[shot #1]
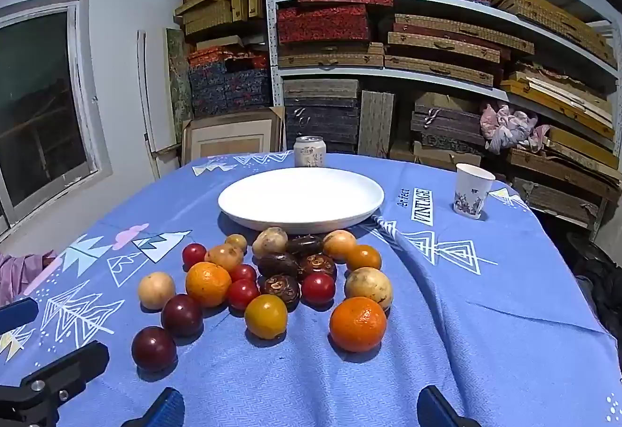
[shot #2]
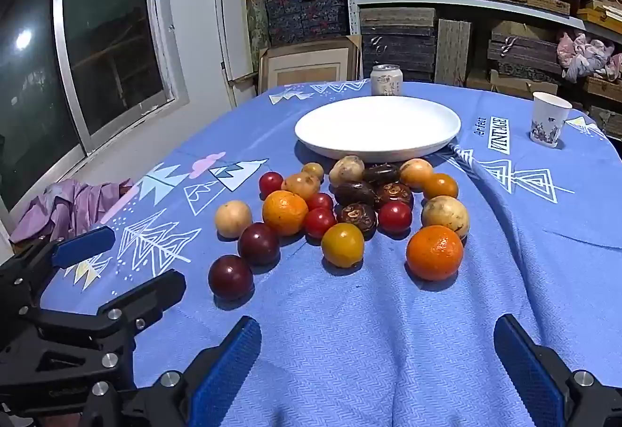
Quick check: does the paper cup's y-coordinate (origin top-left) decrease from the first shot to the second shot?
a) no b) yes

b) yes

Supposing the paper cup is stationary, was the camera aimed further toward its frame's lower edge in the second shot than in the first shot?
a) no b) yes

b) yes

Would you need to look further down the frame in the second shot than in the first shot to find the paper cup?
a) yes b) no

b) no

